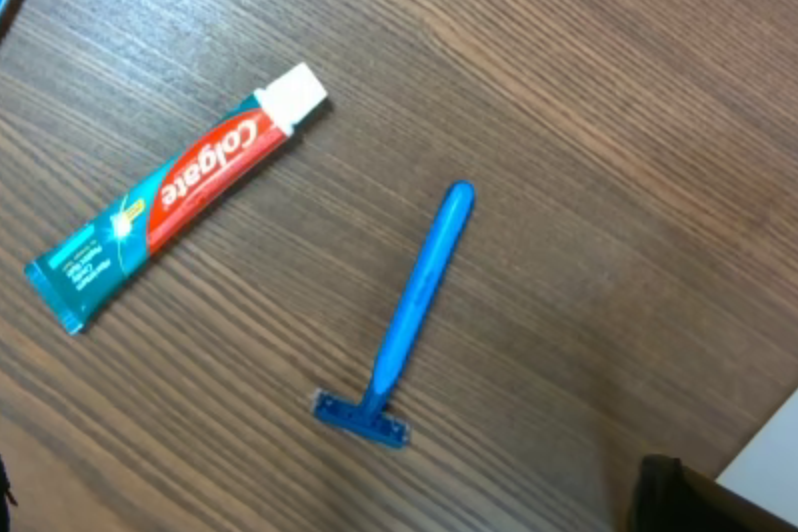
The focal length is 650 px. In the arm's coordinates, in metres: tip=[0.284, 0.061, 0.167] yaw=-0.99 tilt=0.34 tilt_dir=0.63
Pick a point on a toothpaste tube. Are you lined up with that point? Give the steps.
Toothpaste tube: at (85, 269)
Where the gripper would land: (328, 290)
Error right in the image ≈ -0.098 m
Error up in the image ≈ 0.009 m
Image right, in the arm's axes = (cos(yaw), sin(yaw)) = (cos(-0.99), sin(-0.99)) = (0.549, -0.836)
Image up, in the arm's axes = (-sin(yaw), cos(yaw)) = (0.836, 0.549)
Move = error right × image right + error up × image up = -0.098 × (0.549, -0.836) + 0.009 × (0.836, 0.549) = (-0.046, 0.087) m
New position = tip + move = (0.284, 0.061) + (-0.046, 0.087) = (0.238, 0.148) m
Length of the move = √((-0.046)² + 0.087²) = 0.098 m
Lined up (within 0.02 m)? 0.098 ≥ 0.02, so no
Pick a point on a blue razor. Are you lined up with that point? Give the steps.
Blue razor: at (359, 417)
Where the gripper would land: (328, 290)
Error right in the image ≈ 0.013 m
Error up in the image ≈ -0.051 m
Image right, in the arm's axes = (cos(yaw), sin(yaw)) = (cos(-0.99), sin(-0.99)) = (0.549, -0.836)
Image up, in the arm's axes = (-sin(yaw), cos(yaw)) = (0.836, 0.549)
Move = error right × image right + error up × image up = 0.013 × (0.549, -0.836) + (-0.051) × (0.836, 0.549) = (-0.035, -0.039) m
New position = tip + move = (0.284, 0.061) + (-0.035, -0.039) = (0.249, 0.022) m
Length of the move = √((-0.035)² + (-0.039)²) = 0.052 m
Lined up (within 0.02 m)? 0.052 ≥ 0.02, so no
